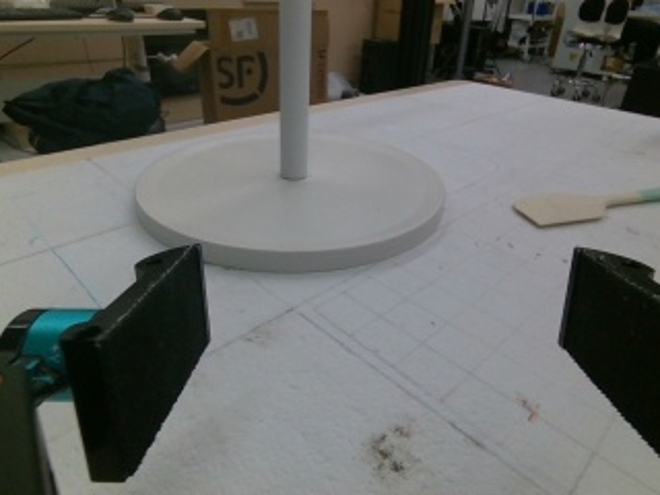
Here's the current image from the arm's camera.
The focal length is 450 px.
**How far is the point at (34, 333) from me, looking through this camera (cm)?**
7.6 centimeters

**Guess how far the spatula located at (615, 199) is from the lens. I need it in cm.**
32.5 centimeters

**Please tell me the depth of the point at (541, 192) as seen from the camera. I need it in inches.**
13.3 inches

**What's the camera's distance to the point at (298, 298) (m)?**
0.213 meters

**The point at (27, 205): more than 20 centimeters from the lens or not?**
yes

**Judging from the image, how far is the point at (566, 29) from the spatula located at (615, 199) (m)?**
4.356 meters

